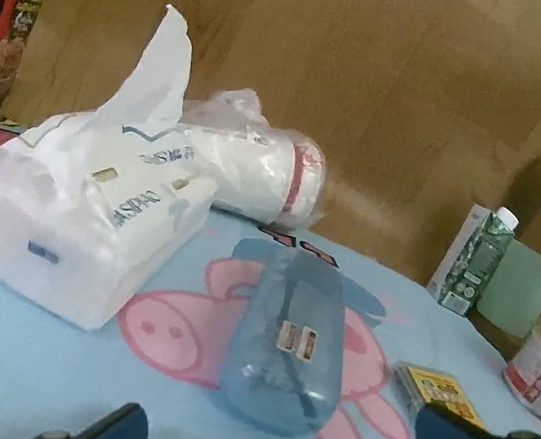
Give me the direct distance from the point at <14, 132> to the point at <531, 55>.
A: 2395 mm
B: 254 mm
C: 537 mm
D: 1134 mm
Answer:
C
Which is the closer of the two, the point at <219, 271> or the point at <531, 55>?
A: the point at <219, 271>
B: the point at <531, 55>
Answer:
A
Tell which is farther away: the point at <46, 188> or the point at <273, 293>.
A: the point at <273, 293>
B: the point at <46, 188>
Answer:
A
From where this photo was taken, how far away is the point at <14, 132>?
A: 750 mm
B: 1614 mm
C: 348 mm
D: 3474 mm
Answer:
C
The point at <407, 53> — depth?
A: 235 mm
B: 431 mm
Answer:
B
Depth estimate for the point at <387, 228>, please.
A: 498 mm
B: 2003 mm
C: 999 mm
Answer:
A
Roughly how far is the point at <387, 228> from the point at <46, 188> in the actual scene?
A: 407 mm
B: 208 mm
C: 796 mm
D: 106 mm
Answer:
A
